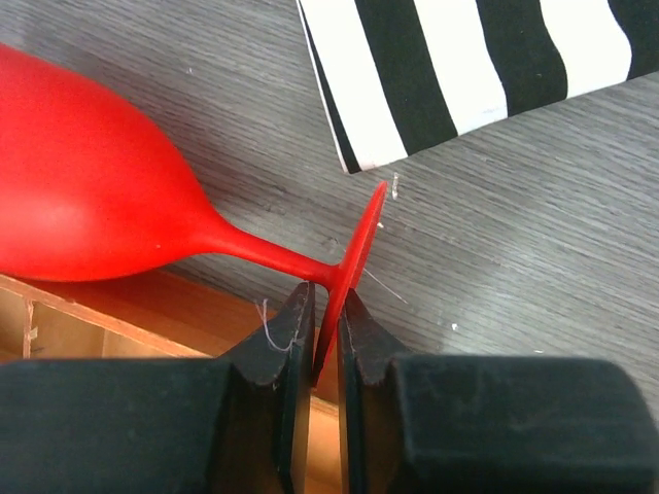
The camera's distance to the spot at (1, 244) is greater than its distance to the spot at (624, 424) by 0.08 meters.
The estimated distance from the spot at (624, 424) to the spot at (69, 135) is 0.14 meters.
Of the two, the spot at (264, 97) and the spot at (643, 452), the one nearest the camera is the spot at (643, 452).
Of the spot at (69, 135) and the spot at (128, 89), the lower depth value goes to the spot at (69, 135).
